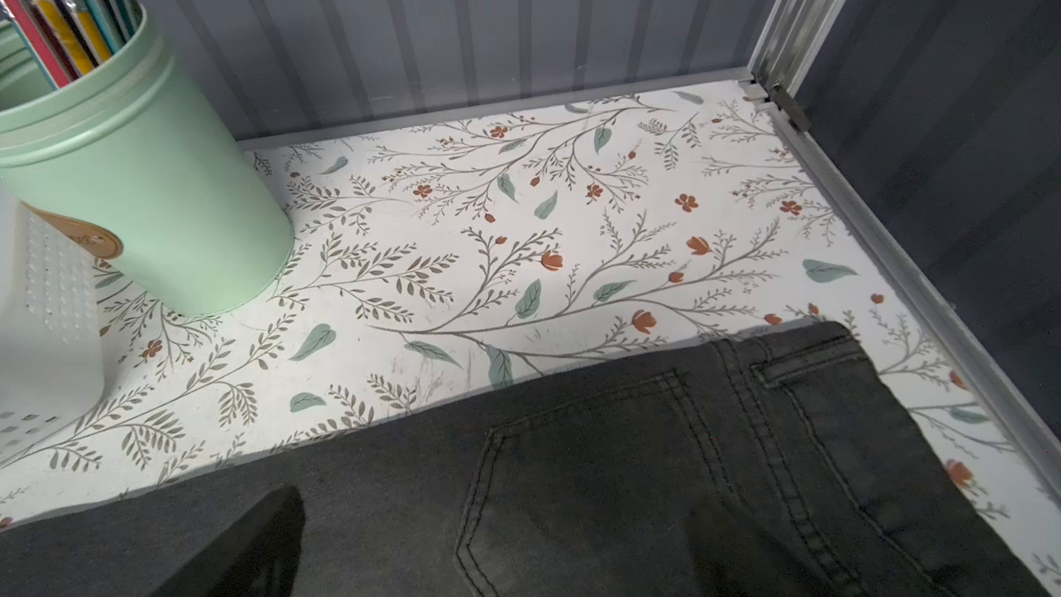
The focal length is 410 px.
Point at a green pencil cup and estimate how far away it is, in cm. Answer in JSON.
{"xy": [117, 153], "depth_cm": 20.5}
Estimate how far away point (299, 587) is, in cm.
20.7
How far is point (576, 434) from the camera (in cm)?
23.2
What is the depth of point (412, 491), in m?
0.23
